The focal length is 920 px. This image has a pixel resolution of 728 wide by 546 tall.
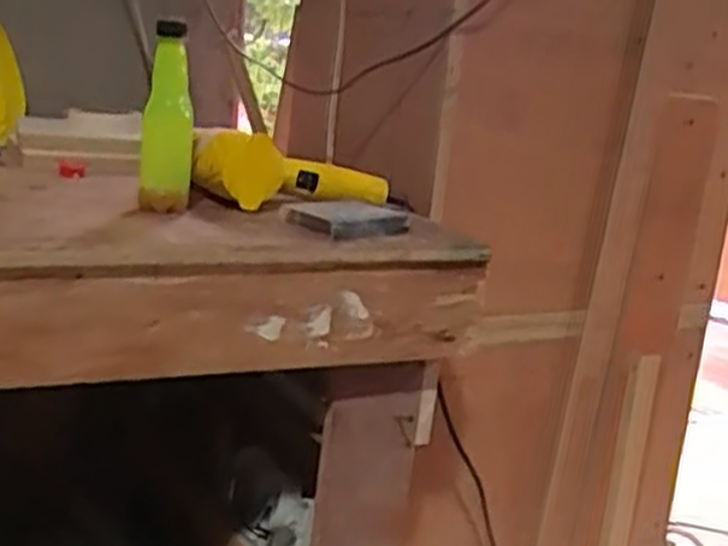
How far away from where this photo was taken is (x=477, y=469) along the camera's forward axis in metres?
1.289

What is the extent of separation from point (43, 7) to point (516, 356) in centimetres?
86.5

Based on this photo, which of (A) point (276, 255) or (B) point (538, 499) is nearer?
(A) point (276, 255)

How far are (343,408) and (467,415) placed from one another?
335mm

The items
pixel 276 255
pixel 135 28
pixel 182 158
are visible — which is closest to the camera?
pixel 276 255

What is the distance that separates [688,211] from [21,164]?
90.4 cm

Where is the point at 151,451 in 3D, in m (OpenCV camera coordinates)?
(-0.295, 0.248, 1.256)

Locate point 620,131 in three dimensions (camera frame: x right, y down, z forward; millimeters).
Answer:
(346, -191, 1266)

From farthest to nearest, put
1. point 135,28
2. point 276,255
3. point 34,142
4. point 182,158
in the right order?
1. point 135,28
2. point 34,142
3. point 182,158
4. point 276,255

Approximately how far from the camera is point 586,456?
55.00 inches

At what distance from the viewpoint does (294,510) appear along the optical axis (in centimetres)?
108.6

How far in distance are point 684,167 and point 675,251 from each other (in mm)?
129

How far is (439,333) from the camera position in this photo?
942 millimetres

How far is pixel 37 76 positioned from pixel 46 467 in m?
0.597

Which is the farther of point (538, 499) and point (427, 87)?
point (538, 499)

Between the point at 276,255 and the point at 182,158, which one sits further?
the point at 182,158

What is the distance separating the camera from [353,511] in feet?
3.245

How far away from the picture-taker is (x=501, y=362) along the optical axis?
1240 mm

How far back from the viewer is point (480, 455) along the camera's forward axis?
1282 mm

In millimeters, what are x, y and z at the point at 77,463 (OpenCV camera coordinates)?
(-401, 267, 1263)

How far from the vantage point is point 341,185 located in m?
1.009

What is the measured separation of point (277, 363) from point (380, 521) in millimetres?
246

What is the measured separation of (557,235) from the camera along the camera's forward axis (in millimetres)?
1488
